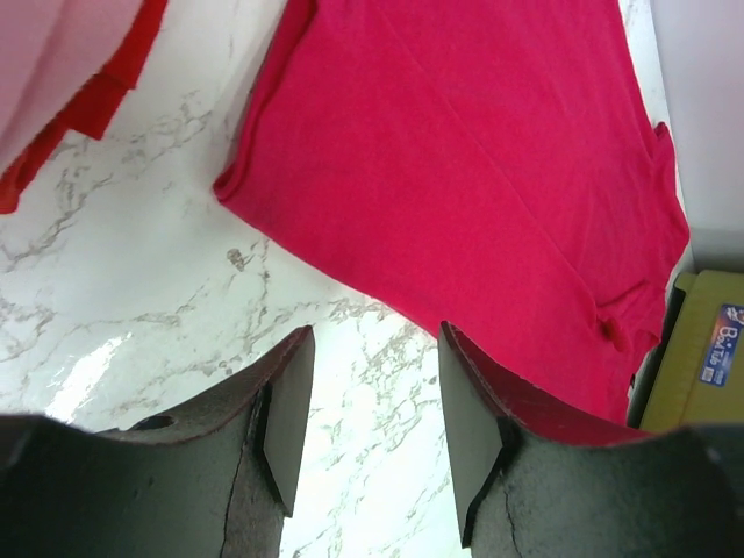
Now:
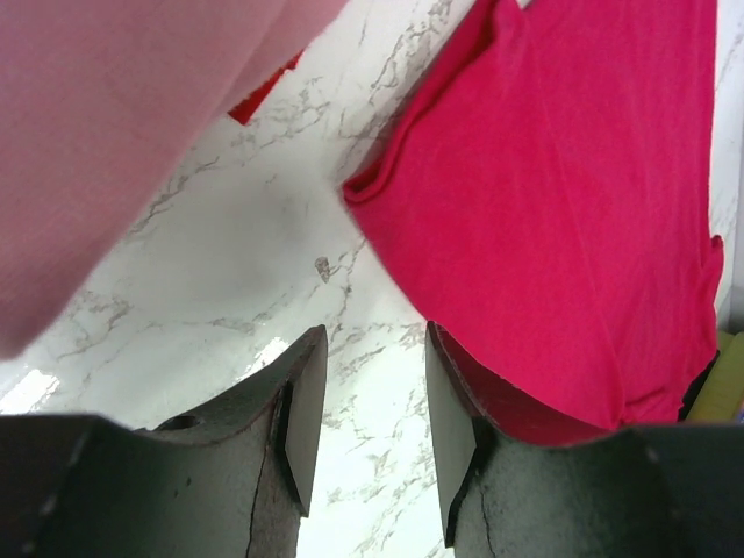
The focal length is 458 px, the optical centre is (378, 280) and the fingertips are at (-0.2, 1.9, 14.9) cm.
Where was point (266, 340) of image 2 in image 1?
[193, 328]
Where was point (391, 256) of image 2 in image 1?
[282, 236]
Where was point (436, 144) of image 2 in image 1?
[294, 123]
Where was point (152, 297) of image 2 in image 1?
[74, 302]
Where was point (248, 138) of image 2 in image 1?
[137, 153]
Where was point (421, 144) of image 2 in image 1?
[276, 128]
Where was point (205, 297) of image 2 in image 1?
[124, 297]
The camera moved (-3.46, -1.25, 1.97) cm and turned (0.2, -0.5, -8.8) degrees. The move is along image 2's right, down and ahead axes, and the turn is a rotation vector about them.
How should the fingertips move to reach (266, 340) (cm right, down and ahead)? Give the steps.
Same point in image 1: (193, 328)
Lens distortion: small
Corrected for the turn = (193, 328) rotated by (-0.2, 0.5, 8.8) degrees = (192, 301)
Disparity in x = 192 - 266 = -74 px
Pixels from centre = 192 - 378 = -186 px
Depth = (focal length × move right - pixels from centre × move ahead) / disparity = (458 × (-3.46) - (-186) × 1.97) / (-74) = (-1584.68 - (-366.42)) / (-74) = -1218.26 / (-74) = 16.5 cm
Right of the camera = (x - centre x) × depth / focal length = (266 - 378) × 16.5 / 458 = -4.0 cm
Down from the camera = (y - centre y) × depth / focal length = (340 - 280) × 16.5 / 458 = 2.2 cm
From the fingertips = (right, down, depth) - fingertips = (-4.0, 2.2, 16.5) - (-0.2, 1.9, 14.9) = (-3.8, 0.3, 1.6) cm
Between the fingers? maybe
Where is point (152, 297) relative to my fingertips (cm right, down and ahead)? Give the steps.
Same point in image 1: (74, 302)
Lens distortion: small
Corrected for the turn = (74, 302) rotated by (-0.2, 0.5, 8.8) degrees = (80, 257)
Disparity in x = 80 - 152 = -72 px
Pixels from centre = 80 - 378 = -298 px
Depth = (focal length × move right - pixels from centre × move ahead) / disparity = (458 × (-3.46) - (-298) × 1.97) / (-72) = (-1584.68 - (-587.06)) / (-72) = -997.62 / (-72) = 13.9 cm
Right of the camera = (x - centre x) × depth / focal length = (152 - 378) × 13.9 / 458 = -6.9 cm
Down from the camera = (y - centre y) × depth / focal length = (297 - 280) × 13.9 / 458 = 0.5 cm
From the fingertips = (right, down, depth) - fingertips = (-6.9, 0.5, 13.9) - (-0.2, 1.9, 14.9) = (-6.7, -1.4, -1.0) cm
Between the fingers? no
